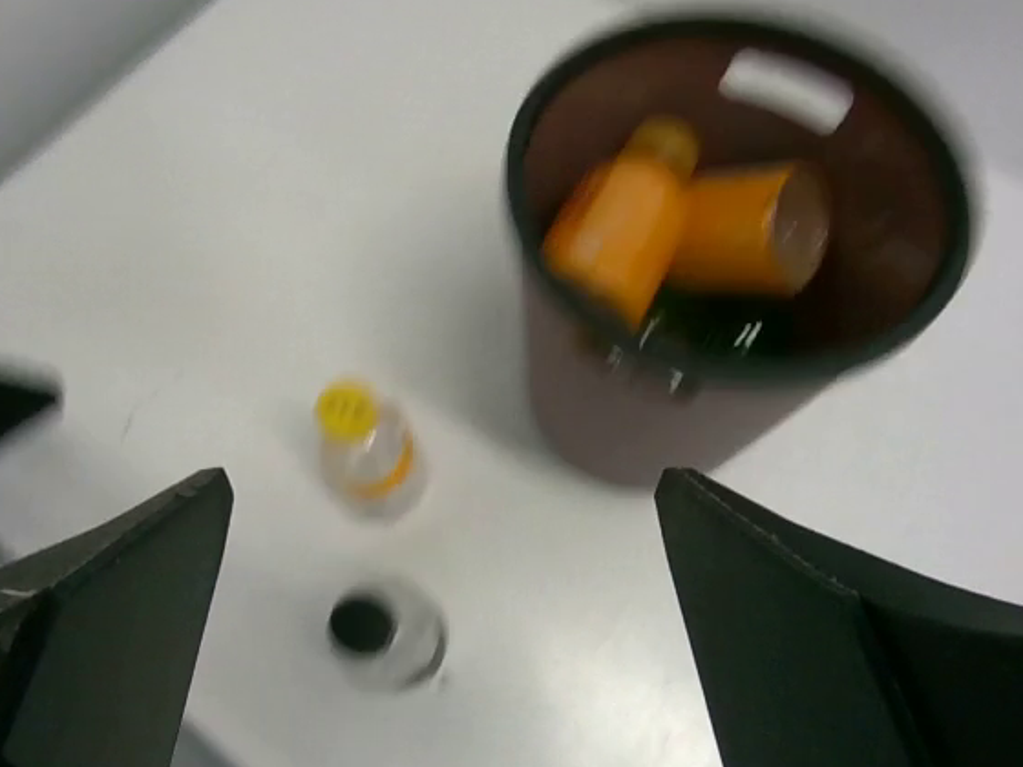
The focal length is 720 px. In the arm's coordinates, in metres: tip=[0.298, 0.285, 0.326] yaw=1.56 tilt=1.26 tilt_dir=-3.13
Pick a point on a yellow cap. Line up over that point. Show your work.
Yellow cap: pixel (346, 404)
Where the gripper would land: (486, 624)
Gap right in the image ≈ -0.066 m
Gap up in the image ≈ 0.098 m
Image right, in the arm's axes = (cos(yaw), sin(yaw)) = (cos(1.56), sin(1.56)) = (0.011, 1.000)
Image up, in the arm's axes = (-sin(yaw), cos(yaw)) = (-1.000, 0.011)
Move = gap right × image right + gap up × image up = -0.066 × (0.011, 1.000) + 0.098 × (-1.000, 0.011) = (-0.099, -0.065) m
New position = tip + move = (0.298, 0.285) + (-0.099, -0.065) = (0.199, 0.220) m
Length of the move = √((-0.099)² + (-0.065)²) = 0.118 m
Lined up to begin with (within 0.02 m)? 0.118 ≥ 0.02, so no
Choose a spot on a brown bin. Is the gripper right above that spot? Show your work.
Brown bin: pixel (631, 404)
Where the gripper would land: (486, 624)
Gap right in the image ≈ 0.073 m
Gap up in the image ≈ 0.080 m
Image right, in the arm's axes = (cos(yaw), sin(yaw)) = (cos(1.56), sin(1.56)) = (0.011, 1.000)
Image up, in the arm's axes = (-sin(yaw), cos(yaw)) = (-1.000, 0.011)
Move = gap right × image right + gap up × image up = 0.073 × (0.011, 1.000) + 0.080 × (-1.000, 0.011) = (-0.079, 0.074) m
New position = tip + move = (0.298, 0.285) + (-0.079, 0.074) = (0.219, 0.359) m
Length of the move = √((-0.079)² + 0.074²) = 0.108 m
Lined up (within 0.02 m)? 0.108 ≥ 0.02, so no
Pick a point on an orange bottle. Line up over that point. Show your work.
Orange bottle: pixel (611, 243)
Where the gripper would land: (486, 624)
Gap right in the image ≈ 0.071 m
Gap up in the image ≈ 0.160 m
Image right, in the arm's axes = (cos(yaw), sin(yaw)) = (cos(1.56), sin(1.56)) = (0.011, 1.000)
Image up, in the arm's axes = (-sin(yaw), cos(yaw)) = (-1.000, 0.011)
Move = gap right × image right + gap up × image up = 0.071 × (0.011, 1.000) + 0.160 × (-1.000, 0.011) = (-0.159, 0.073) m
New position = tip + move = (0.298, 0.285) + (-0.159, 0.073) = (0.139, 0.358) m
Length of the move = √((-0.159)² + 0.073²) = 0.175 m
Lined up to begin with (within 0.02 m)? 0.175 ≥ 0.02, so no
